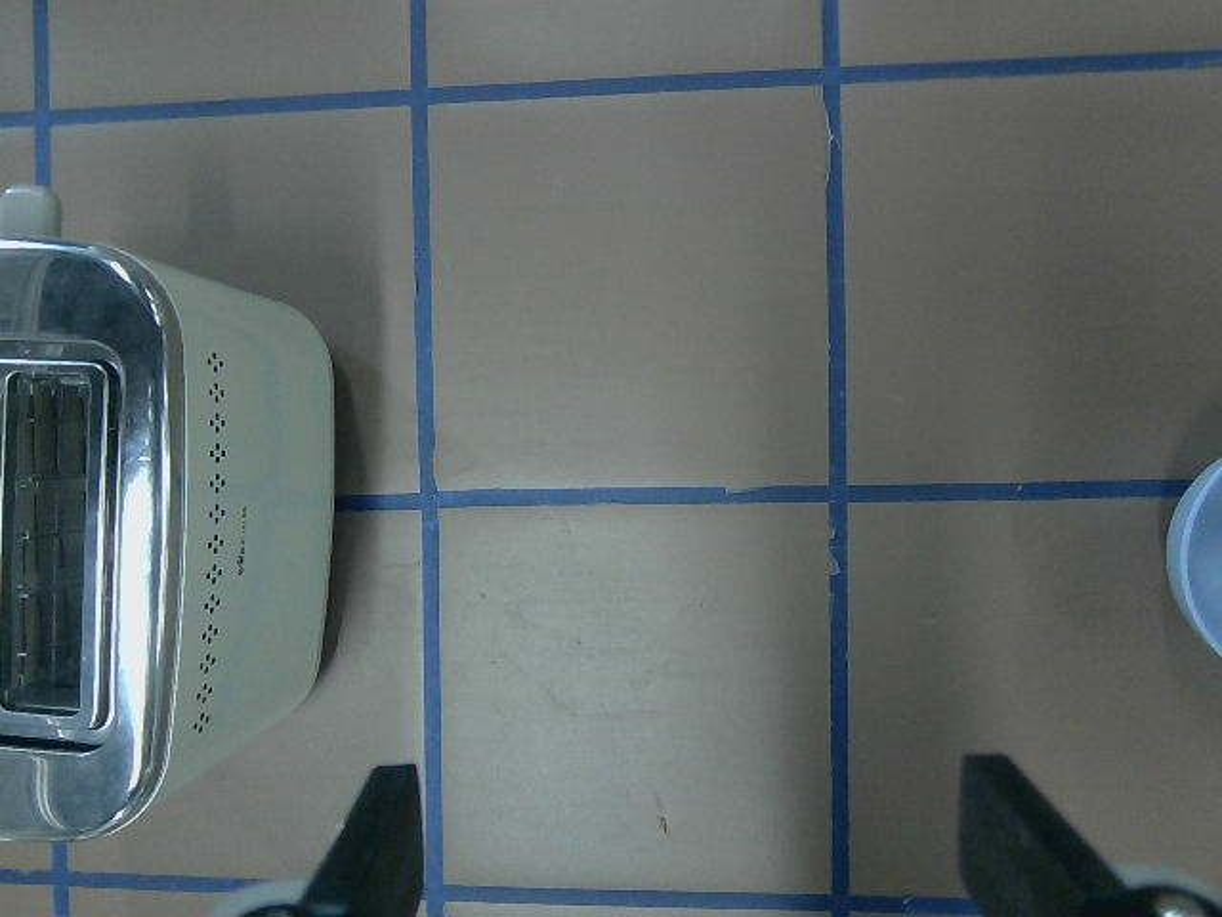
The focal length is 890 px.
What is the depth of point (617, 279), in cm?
51.5
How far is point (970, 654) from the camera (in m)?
0.504
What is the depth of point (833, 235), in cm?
50.5
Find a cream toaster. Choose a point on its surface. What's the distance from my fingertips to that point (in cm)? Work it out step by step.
Where the fingertips would meet: pixel (684, 779), depth ≈ 16.0 cm
Cream toaster: pixel (134, 595), depth ≈ 36.1 cm
Forward = object depth − fingertip depth = 36.1 − 16.0 = 20.1 cm
Right of the fingertips ≈ -20.9 cm
Down from the fingertips ≈ -0.3 cm
Total distance = √(forward² + right² + down²) = √(20.1² + (-20.9)² + (-0.3)²) = 29.0 cm
